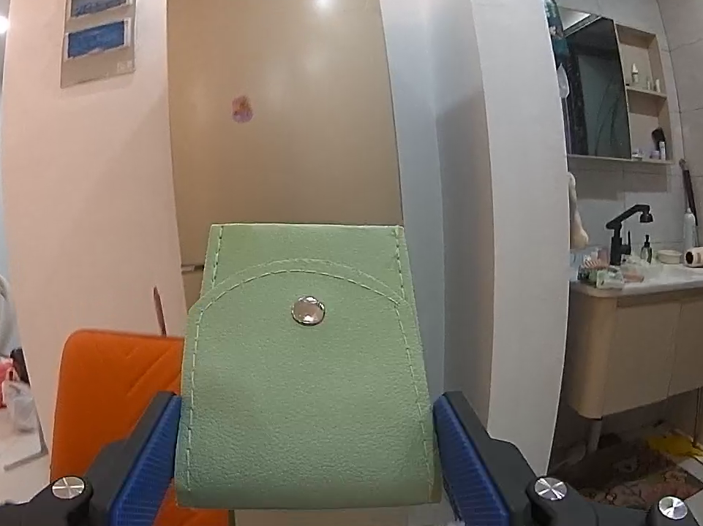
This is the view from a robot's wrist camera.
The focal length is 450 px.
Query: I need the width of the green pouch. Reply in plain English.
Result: Approximately 6.9 centimetres.
